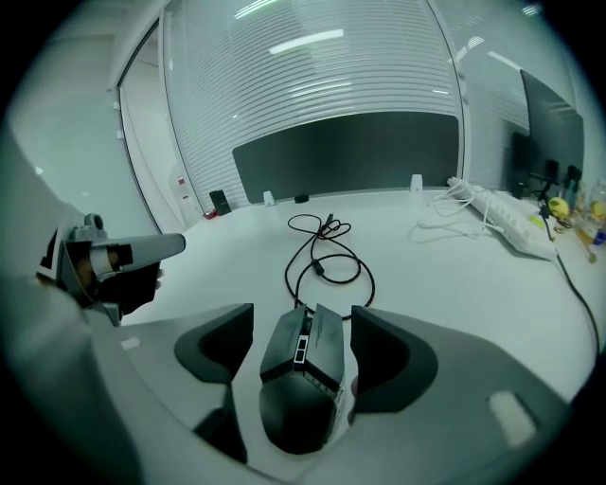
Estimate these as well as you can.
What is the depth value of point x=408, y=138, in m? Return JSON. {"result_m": 0.314}
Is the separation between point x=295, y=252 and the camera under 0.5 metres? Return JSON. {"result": true}
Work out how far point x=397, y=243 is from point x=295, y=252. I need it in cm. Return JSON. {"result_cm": 17.4}
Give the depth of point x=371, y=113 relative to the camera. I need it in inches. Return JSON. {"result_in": 12.1}
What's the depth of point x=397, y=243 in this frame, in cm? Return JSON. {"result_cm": 21.2}
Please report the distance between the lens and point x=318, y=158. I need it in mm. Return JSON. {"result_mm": 423}
